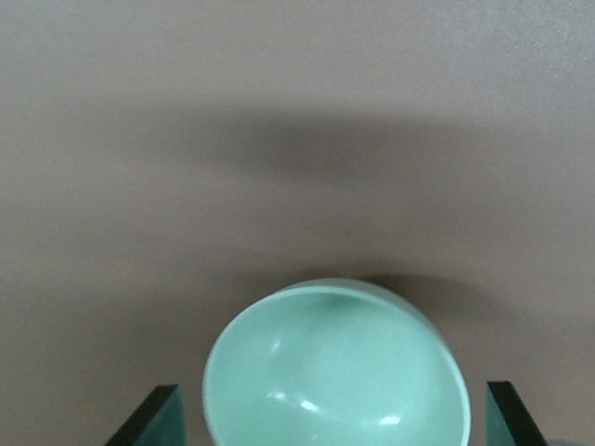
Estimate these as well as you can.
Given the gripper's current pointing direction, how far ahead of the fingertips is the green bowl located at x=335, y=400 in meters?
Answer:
about 0.126 metres
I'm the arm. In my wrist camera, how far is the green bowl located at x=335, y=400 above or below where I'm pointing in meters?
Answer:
down by 0.070 metres
